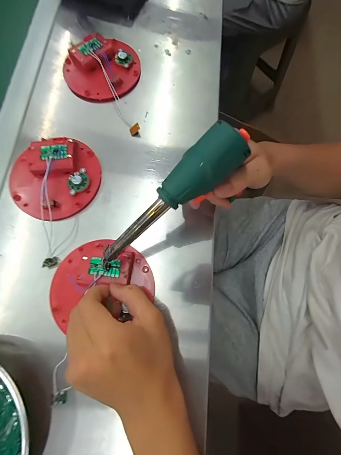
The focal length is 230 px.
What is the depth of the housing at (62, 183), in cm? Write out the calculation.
Edge pixels: (9, 179), (101, 179)
Physical size ≈ 12.5 cm
Size in pixels = 101 − 9 = 92 px
Depth = focal length × physical size ÷ size in pixels = 230 × 12.5 ÷ 92 = 31.2 cm
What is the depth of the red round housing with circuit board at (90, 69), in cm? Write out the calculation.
Edge pixels: (62, 68), (141, 68)
Physical size ≈ 12.4 cm
Size in pixels = 141 − 62 = 79 px
Depth = focal length × physical size ÷ size in pixels = 230 × 12.4 ÷ 79 = 36.1 cm
